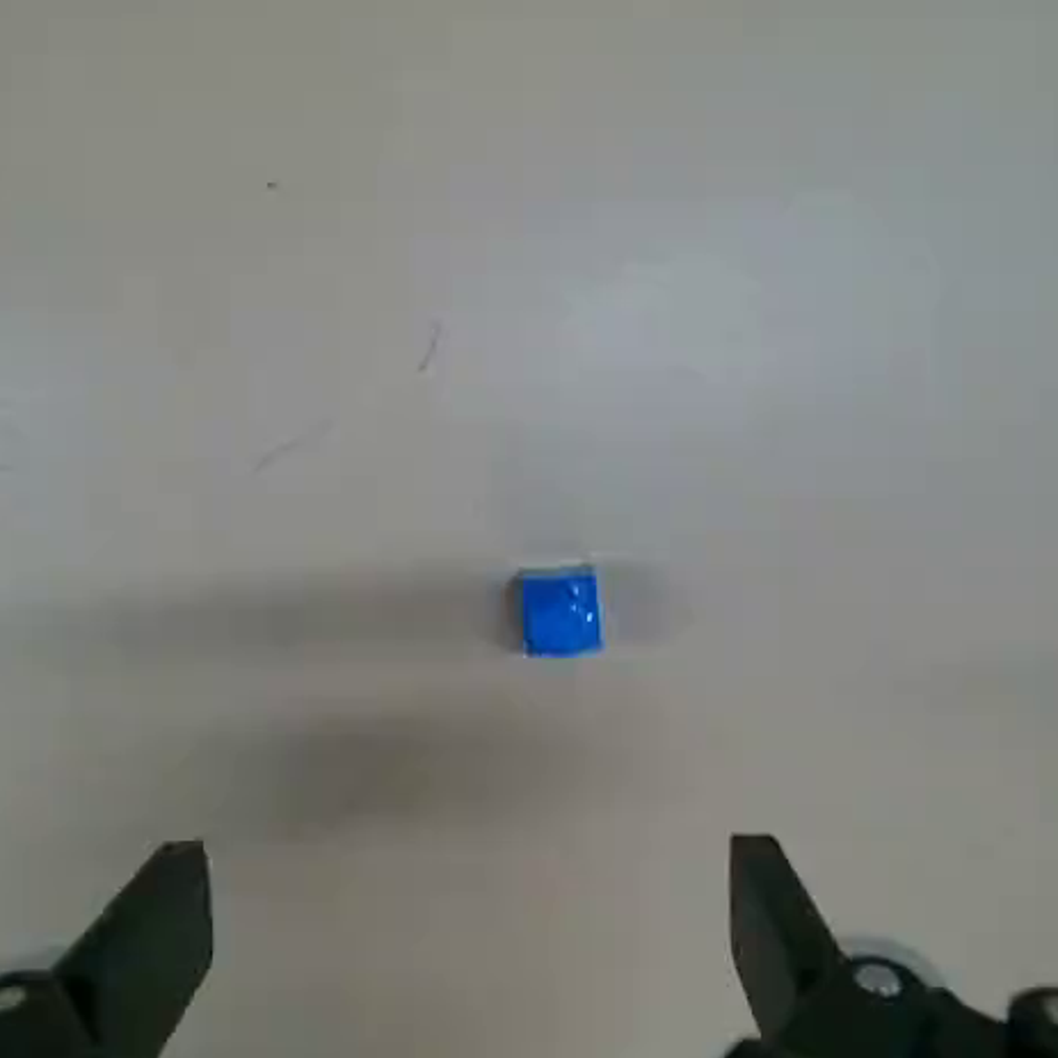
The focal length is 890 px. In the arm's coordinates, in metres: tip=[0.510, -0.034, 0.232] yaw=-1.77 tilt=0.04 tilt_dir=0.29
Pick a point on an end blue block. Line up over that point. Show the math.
End blue block: pixel (560, 597)
Going straight down, the gripper lands at: (519, 620)
Offset right in the image ≈ 0.018 m
Offset up in the image ≈ 0.014 m
Image right, in the arm's axes = (cos(yaw), sin(yaw)) = (cos(-1.77), sin(-1.77)) = (-0.198, -0.980)
Image up, in the arm's axes = (-sin(yaw), cos(yaw)) = (0.980, -0.198)
Move = offset right × image right + offset up × image up = 0.018 × (-0.198, -0.980) + 0.014 × (0.980, -0.198) = (0.010, -0.020) m
Target = tip + move = (0.510, -0.034) + (0.010, -0.020) = (0.520, -0.054) m
Length of the move = √(0.010² + (-0.020)²) = 0.022 m
Lined up already (within 0.02 m)? 0.022 ≥ 0.02, so no
